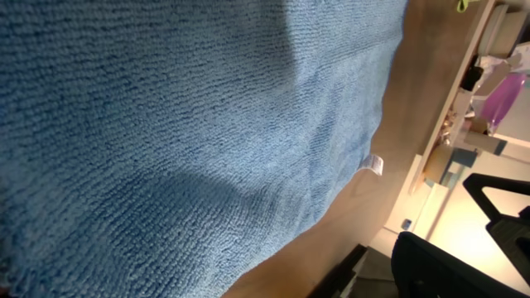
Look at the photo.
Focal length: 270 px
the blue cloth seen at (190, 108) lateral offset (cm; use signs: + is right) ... -2.6
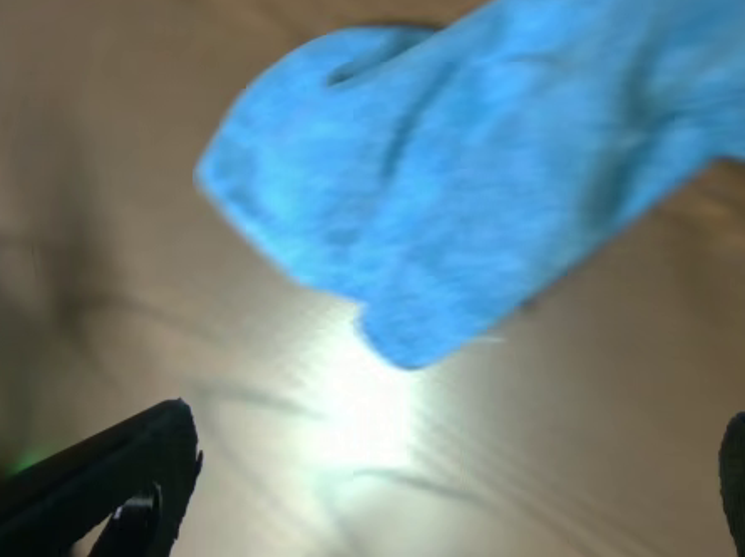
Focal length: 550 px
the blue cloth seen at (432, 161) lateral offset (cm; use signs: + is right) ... -1.2
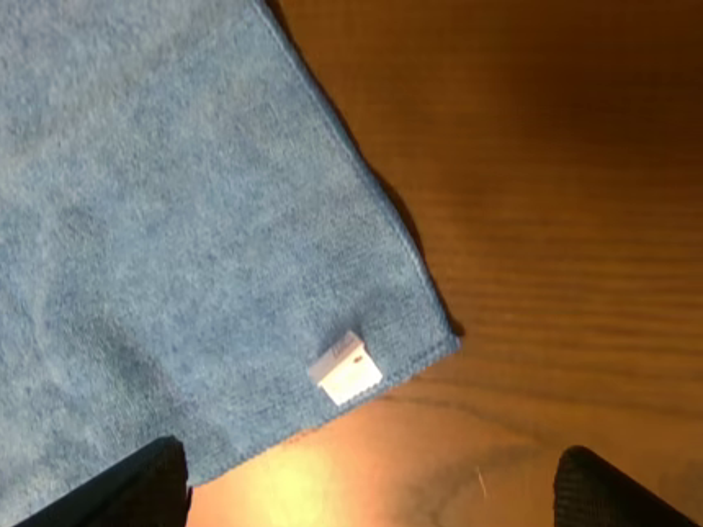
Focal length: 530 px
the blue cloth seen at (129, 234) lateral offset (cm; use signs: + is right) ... -9.3
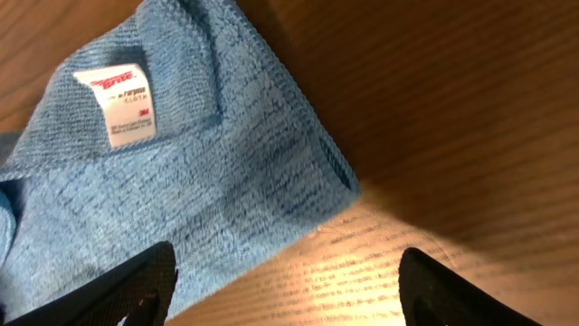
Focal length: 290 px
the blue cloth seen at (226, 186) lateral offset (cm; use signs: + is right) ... -2.5
